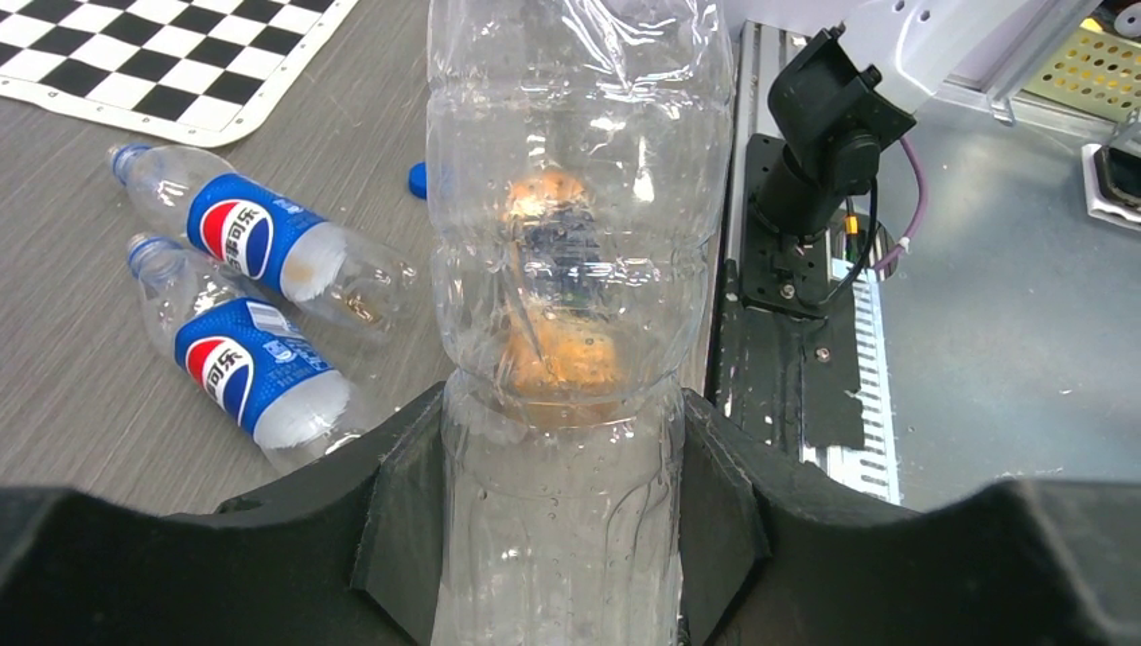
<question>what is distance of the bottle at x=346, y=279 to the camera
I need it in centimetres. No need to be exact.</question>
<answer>About 35 cm from the camera.</answer>
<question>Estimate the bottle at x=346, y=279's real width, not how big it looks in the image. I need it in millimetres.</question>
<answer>Around 52 mm across.</answer>
